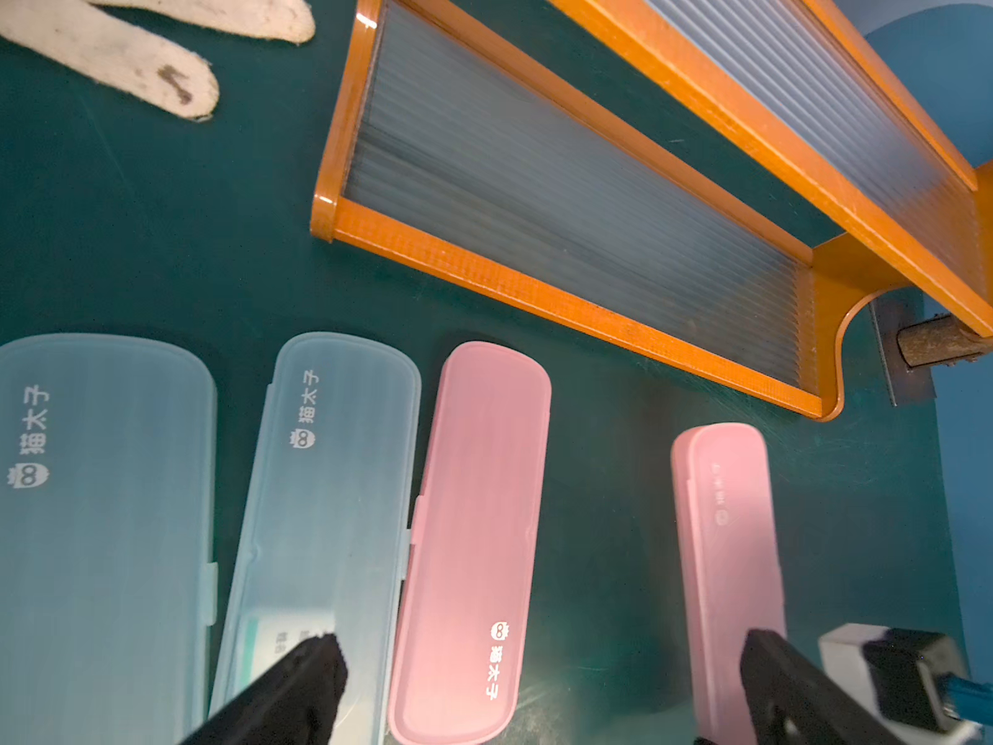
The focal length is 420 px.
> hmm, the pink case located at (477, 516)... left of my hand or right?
Left
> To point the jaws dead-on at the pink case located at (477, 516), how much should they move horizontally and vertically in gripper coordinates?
Left: 3.9 centimeters, down: 8.0 centimeters
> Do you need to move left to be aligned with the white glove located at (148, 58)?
Yes
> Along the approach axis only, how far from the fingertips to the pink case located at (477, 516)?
Around 12.9 centimeters
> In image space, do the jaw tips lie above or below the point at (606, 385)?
Below
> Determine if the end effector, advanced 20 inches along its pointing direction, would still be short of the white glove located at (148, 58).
No
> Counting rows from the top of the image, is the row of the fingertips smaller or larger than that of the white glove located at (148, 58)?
Larger
